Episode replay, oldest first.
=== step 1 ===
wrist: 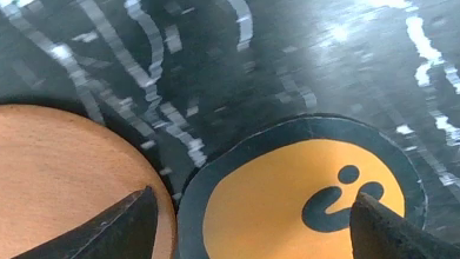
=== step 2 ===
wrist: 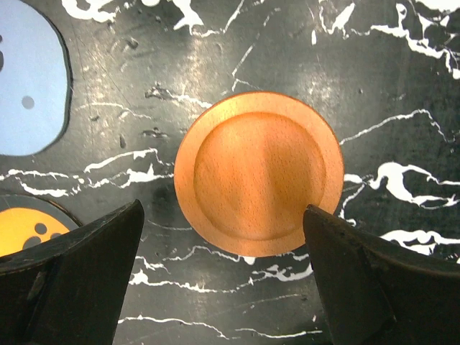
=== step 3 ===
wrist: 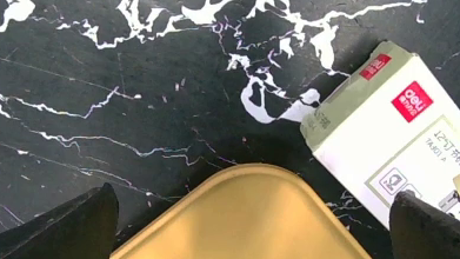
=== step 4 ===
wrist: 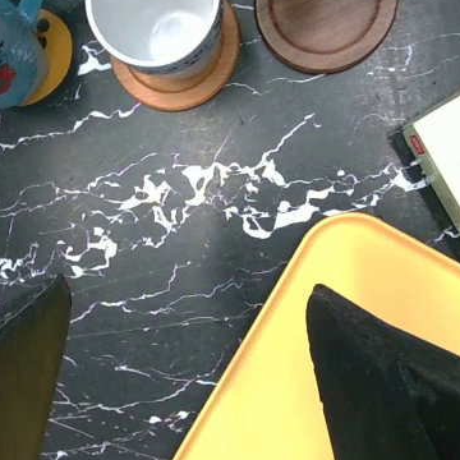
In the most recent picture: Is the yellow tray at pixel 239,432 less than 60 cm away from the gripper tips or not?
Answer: Yes
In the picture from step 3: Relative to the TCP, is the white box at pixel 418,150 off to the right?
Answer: Yes
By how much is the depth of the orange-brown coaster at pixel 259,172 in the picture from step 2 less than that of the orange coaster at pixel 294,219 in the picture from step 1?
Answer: 2.5 cm
